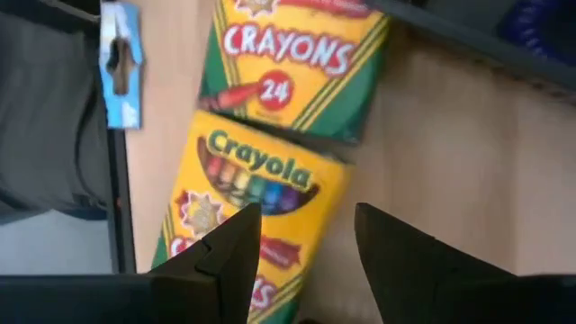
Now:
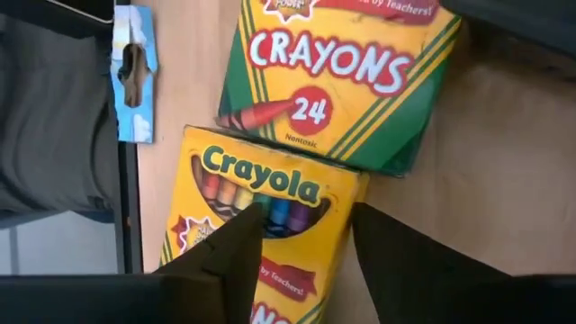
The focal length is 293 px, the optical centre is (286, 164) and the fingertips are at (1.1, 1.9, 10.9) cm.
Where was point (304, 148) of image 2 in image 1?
[271, 122]
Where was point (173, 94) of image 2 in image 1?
[157, 83]
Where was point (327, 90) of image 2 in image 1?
[288, 73]
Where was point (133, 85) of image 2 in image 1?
[121, 75]
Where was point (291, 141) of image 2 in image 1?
[260, 117]
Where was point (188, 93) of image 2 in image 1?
[172, 81]
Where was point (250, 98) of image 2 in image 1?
[225, 82]
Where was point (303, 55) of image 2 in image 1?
[269, 44]
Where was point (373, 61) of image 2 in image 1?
[324, 49]
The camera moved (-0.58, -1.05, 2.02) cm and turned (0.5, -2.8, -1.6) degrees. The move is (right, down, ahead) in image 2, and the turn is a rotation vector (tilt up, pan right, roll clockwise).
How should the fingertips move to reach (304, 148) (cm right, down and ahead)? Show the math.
Match in image 1: (271, 122)
Lens distortion: small
With the camera's turn undone = (271, 122) rotated by (-0.5, 2.8, 1.6) degrees = (286, 124)
Disparity in y = 124 − 148 = -24 px
Pixels from centre = 124 − 164 = -40 px
Depth = (focal length × move down − pixels from centre × move ahead) / disparity = (293 × (-1.05) − (-40) × 2.02) / (-24) = (-307.65 − (-80.8)) / (-24) = -226.85 / (-24) = 9.5 cm
Right of the camera = (x − centre x) × depth / focal length = (304 − 286) × 9.5 / 293 = 0.6 cm
Down from the camera = (y − centre y) × depth / focal length = (148 − 164) × 9.5 / 293 = -0.5 cm
From the fingertips = (right, down, depth) − fingertips = (0.6, -0.5, 9.5) − (1.1, 1.9, 10.9) = (-0.5, -2.4, -1.4) cm
Between the fingers? no
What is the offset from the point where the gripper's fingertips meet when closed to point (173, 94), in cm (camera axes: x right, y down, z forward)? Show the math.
Match in image 1: (157, 83)
Lens distortion: small
With the camera's turn undone = (157, 83) rotated by (-0.5, 2.8, 1.6) degrees = (176, 84)
Disparity in y = 84 − 94 = -10 px
Pixels from centre = 84 − 164 = -80 px
Depth = (focal length × move down − pixels from centre × move ahead) / disparity = (293 × (-1.05) − (-80) × 2.02) / (-10) = (-307.65 − (-161.6)) / (-10) = -146.05 / (-10) = 14.6 cm
Right of the camera = (x − centre x) × depth / focal length = (173 − 286) × 14.6 / 293 = -5.6 cm
Down from the camera = (y − centre y) × depth / focal length = (94 − 164) × 14.6 / 293 = -3.5 cm
From the fingertips = (right, down, depth) − fingertips = (-5.6, -3.5, 14.6) − (1.1, 1.9, 10.9) = (-6.7, -5.4, 3.7) cm
Between the fingers? no
